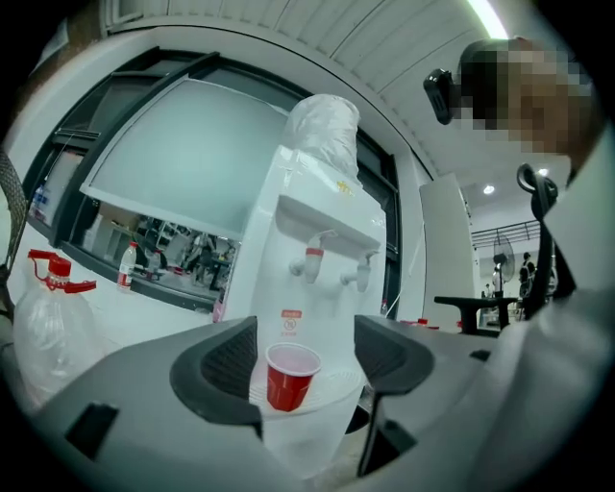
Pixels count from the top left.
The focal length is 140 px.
1. Based on this photo, what's the distance between the spot at pixel column 401, row 198 and the spot at pixel column 243, row 189? Report lengths in feet.
approx 5.6ft
2. between the spot at pixel column 366, row 175 and the spot at pixel column 243, row 189 which is further from camera
The spot at pixel column 366, row 175 is more distant.
3. the depth at the spot at pixel column 280, row 131? Report lengths in feet.
About 3.2ft from the camera.
4. Please tell me the depth of the spot at pixel column 412, row 159 as seen from the camera. Report lengths in feet.
Estimated at 5.0ft.
